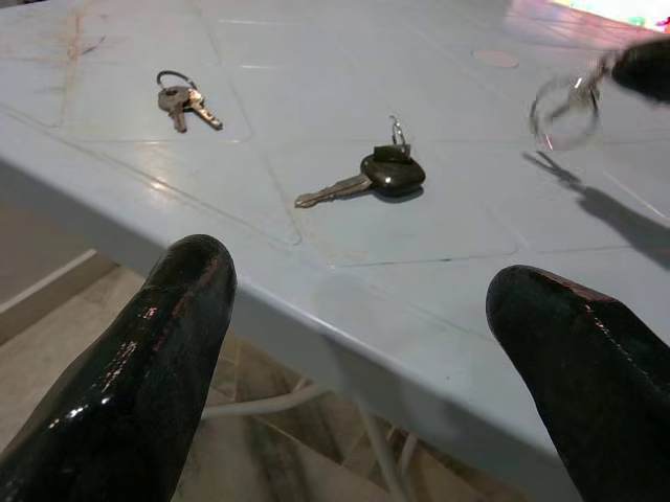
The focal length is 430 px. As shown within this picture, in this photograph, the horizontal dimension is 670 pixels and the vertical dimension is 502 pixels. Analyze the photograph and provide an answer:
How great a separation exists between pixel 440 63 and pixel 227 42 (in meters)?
0.20

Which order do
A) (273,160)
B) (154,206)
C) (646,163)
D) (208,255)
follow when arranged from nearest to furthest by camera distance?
1. (208,255)
2. (154,206)
3. (273,160)
4. (646,163)

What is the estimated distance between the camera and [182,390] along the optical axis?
71mm

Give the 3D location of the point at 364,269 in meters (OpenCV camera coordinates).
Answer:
(0.013, 0.010, 0.206)

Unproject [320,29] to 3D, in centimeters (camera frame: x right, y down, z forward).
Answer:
(-1.7, -22.7, 44.4)

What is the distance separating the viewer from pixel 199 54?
1.185ft

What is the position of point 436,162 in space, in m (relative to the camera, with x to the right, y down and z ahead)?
(0.065, -0.056, 0.283)

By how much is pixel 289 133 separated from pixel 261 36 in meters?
0.18

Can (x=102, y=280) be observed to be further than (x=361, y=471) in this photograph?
Yes

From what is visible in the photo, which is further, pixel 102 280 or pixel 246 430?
pixel 102 280

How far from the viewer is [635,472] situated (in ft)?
0.20

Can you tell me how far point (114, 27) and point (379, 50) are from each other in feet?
0.80

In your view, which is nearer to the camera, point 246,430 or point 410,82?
point 410,82

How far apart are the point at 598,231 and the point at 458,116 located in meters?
0.14

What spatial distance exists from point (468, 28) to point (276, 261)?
0.46m

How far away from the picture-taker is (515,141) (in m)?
0.32

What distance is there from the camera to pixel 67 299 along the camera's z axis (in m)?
1.00

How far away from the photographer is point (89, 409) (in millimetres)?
54

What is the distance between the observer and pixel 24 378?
0.87 m

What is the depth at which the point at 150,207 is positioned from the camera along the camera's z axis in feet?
0.72

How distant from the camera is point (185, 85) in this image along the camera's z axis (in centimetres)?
31.8

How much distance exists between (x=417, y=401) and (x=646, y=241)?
0.18 meters

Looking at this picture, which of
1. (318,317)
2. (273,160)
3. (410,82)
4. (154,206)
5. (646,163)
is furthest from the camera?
(410,82)
